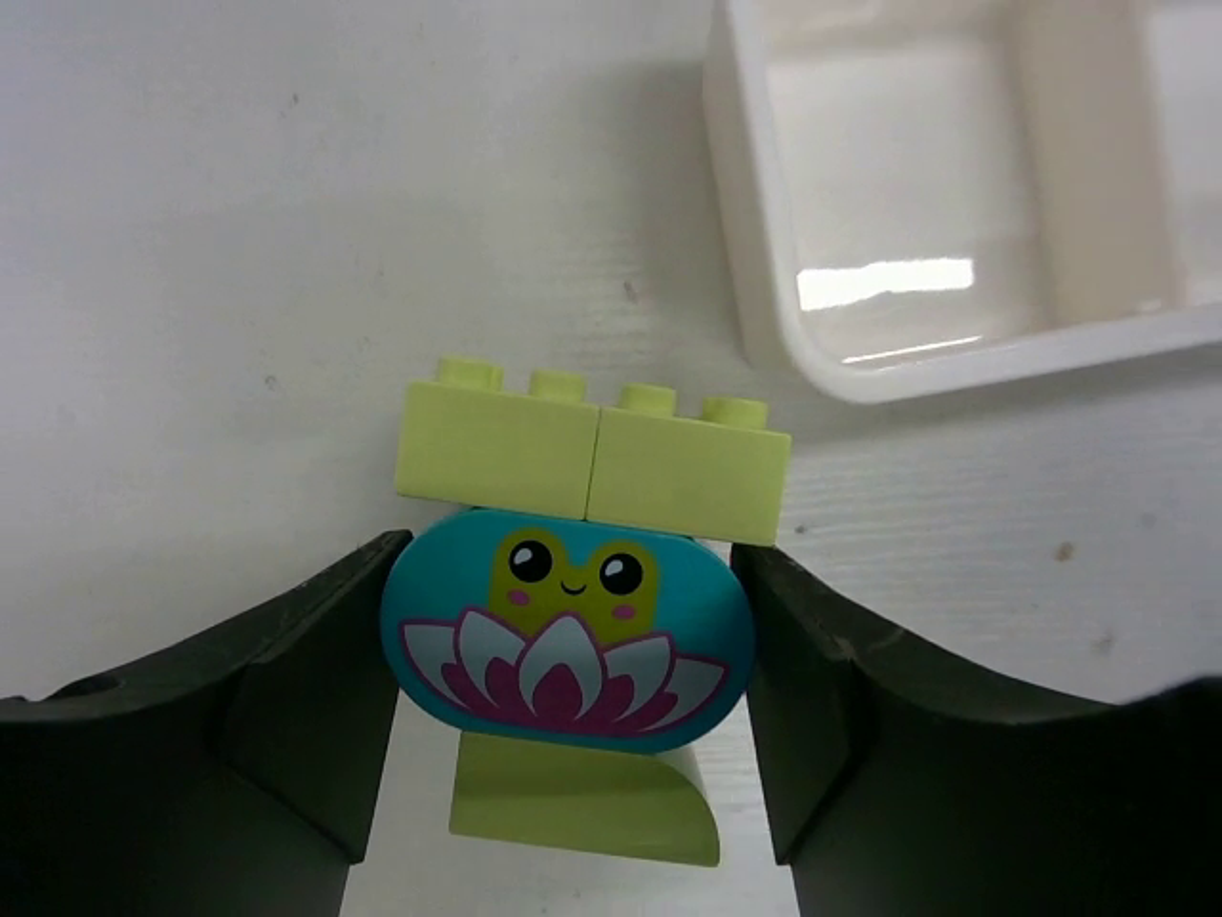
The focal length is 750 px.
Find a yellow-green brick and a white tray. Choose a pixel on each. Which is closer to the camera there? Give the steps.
Yellow-green brick: pixel (482, 444), depth ≈ 12.1 cm
White tray: pixel (969, 190), depth ≈ 18.5 cm
Comparison: 12.1 < 18.5
Answer: yellow-green brick
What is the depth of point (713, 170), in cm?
18.3
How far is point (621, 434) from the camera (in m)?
0.12
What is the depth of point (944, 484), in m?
0.19
